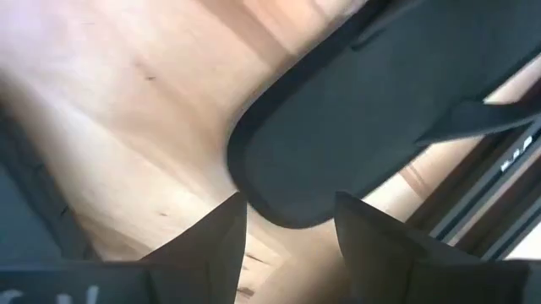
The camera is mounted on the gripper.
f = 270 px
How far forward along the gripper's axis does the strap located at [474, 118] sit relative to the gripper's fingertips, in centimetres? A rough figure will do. 7 centimetres
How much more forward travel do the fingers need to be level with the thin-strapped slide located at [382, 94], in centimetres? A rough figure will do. 6 centimetres
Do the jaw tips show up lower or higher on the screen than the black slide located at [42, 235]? higher
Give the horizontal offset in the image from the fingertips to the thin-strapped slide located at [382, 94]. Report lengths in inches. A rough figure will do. 2 inches right
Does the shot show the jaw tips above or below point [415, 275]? above
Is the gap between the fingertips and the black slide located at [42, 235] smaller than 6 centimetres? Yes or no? no
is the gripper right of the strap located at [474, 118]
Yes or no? no
